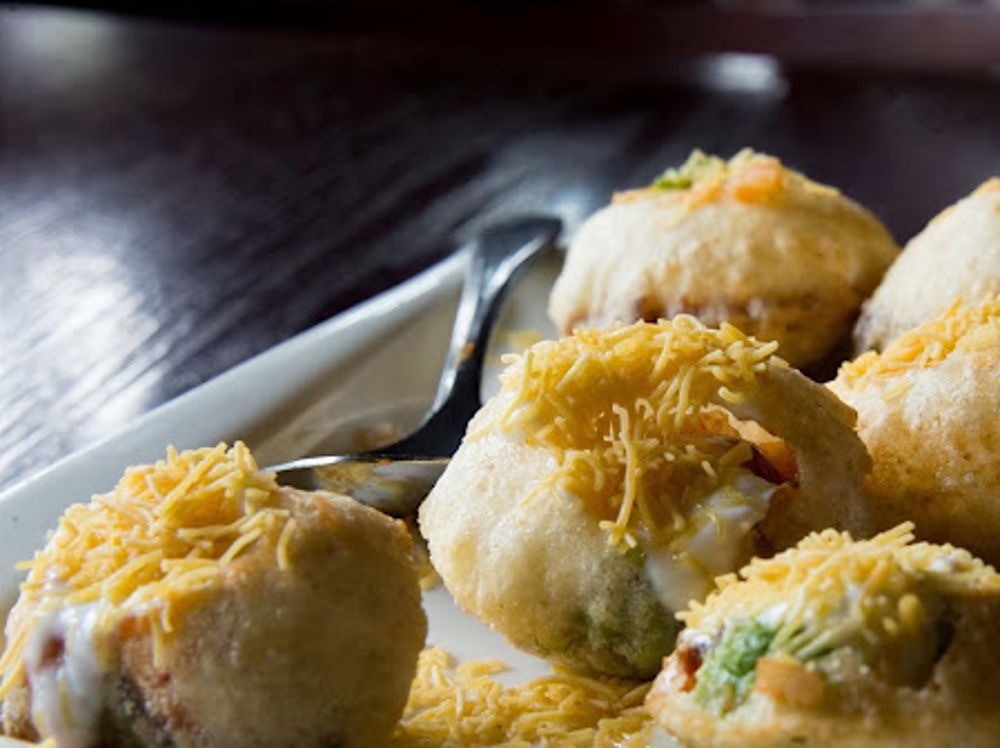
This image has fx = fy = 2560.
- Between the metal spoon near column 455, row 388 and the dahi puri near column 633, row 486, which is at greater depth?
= metal spoon
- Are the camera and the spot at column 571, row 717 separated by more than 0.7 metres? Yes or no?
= No.
